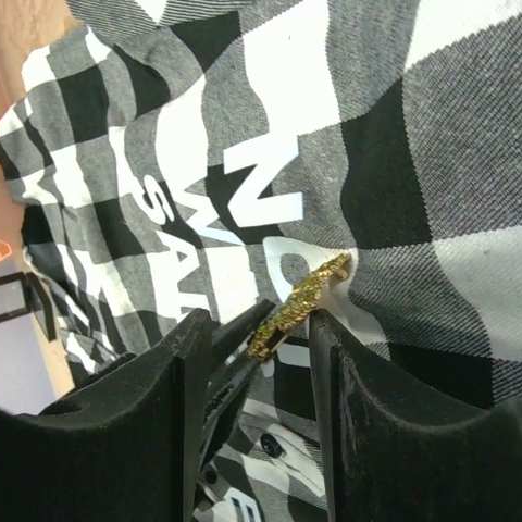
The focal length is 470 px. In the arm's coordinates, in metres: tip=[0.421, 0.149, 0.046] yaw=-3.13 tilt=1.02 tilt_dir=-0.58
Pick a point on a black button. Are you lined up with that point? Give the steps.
Black button: pixel (273, 448)
Going straight down, the gripper lands at: (290, 306)
Gap right in the image ≈ -0.029 m
Gap up in the image ≈ -0.093 m
Image right, in the arm's axes = (cos(yaw), sin(yaw)) = (cos(-3.13), sin(-3.13)) = (-1.000, -0.012)
Image up, in the arm's axes = (-sin(yaw), cos(yaw)) = (0.012, -1.000)
Move = gap right · image right + gap up · image up = -0.029 · (-1.000, -0.012) + (-0.093) · (0.012, -1.000) = (0.028, 0.093) m
Goal = tip + move = (0.421, 0.149) + (0.028, 0.093) = (0.449, 0.242) m
Length of the move = √(0.028² + 0.093²) = 0.097 m
Lined up (within 0.02 m)? 0.097 ≥ 0.02, so no
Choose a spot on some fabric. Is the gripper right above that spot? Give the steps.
Fabric: pixel (461, 140)
Going straight down, the gripper lands at: (290, 306)
Gap right in the image ≈ 0.044 m
Gap up in the image ≈ 0.057 m
Image right, in the arm's axes = (cos(yaw), sin(yaw)) = (cos(-3.13), sin(-3.13)) = (-1.000, -0.012)
Image up, in the arm's axes = (-sin(yaw), cos(yaw)) = (0.012, -1.000)
Move = gap right · image right + gap up · image up = 0.044 · (-1.000, -0.012) + 0.057 · (0.012, -1.000) = (-0.043, -0.058) m
Goal = tip + move = (0.421, 0.149) + (-0.043, -0.058) = (0.378, 0.091) m
Length of the move = √((-0.043)² + (-0.058)²) = 0.072 m
Lined up (within 0.02 m)? 0.072 ≥ 0.02, so no
